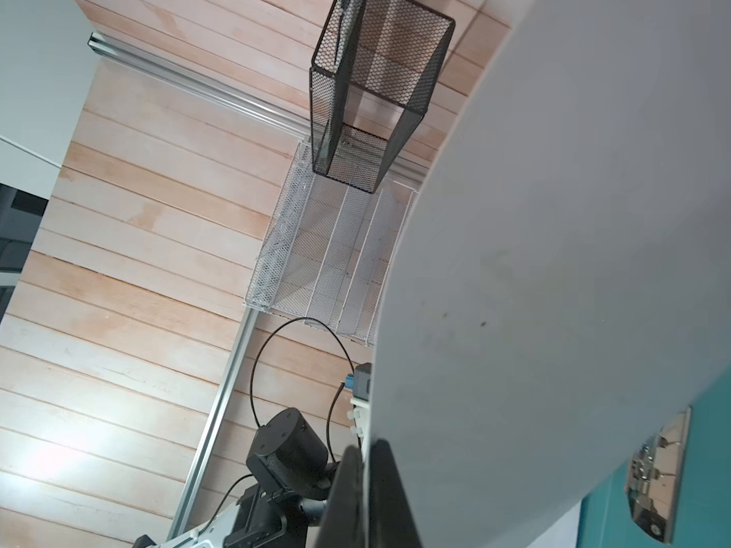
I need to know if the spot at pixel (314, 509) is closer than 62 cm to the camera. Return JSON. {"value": true}
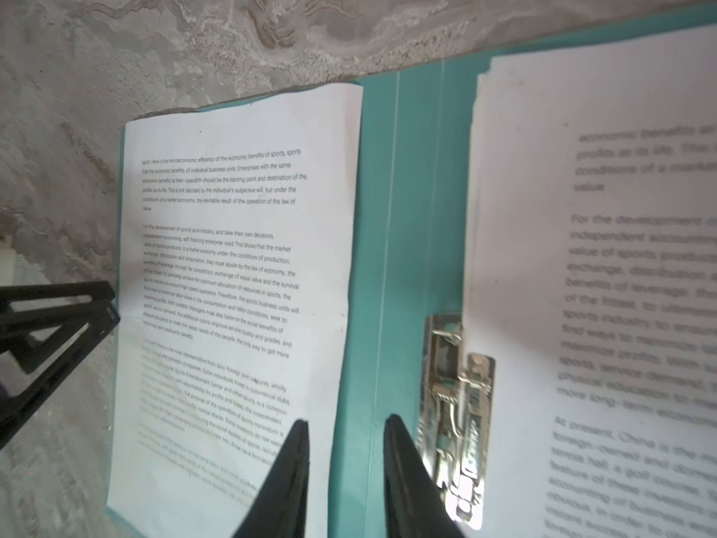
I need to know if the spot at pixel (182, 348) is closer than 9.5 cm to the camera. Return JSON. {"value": false}
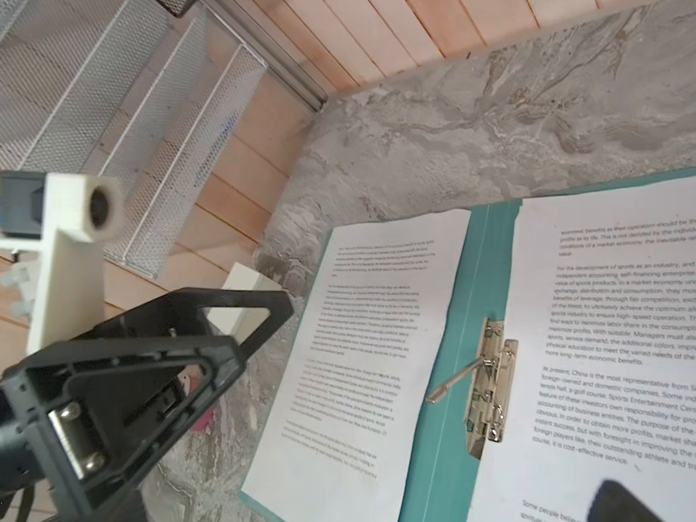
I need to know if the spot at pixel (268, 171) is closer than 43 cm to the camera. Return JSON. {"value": false}
